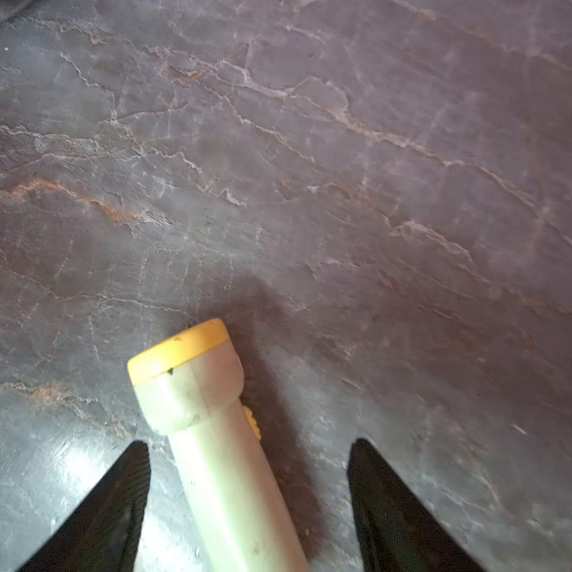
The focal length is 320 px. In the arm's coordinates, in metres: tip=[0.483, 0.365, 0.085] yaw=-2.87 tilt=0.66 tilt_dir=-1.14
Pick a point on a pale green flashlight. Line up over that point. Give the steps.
Pale green flashlight: at (222, 469)
Going straight down, the gripper lands at: (255, 431)
Gap right in the image ≈ -0.012 m
Gap up in the image ≈ -0.011 m
Image right, in the arm's axes = (cos(yaw), sin(yaw)) = (cos(-2.87), sin(-2.87)) = (-0.963, -0.268)
Image up, in the arm's axes = (-sin(yaw), cos(yaw)) = (0.268, -0.963)
Move = gap right * image right + gap up * image up = -0.012 * (-0.963, -0.268) + (-0.011) * (0.268, -0.963) = (0.009, 0.014) m
Goal = tip + move = (0.483, 0.365) + (0.009, 0.014) = (0.492, 0.379) m
Distance to move = sqrt(0.009^2 + 0.014^2) = 0.017 m
Lined up already (within 0.02 m)? 0.017 < 0.02, so yes
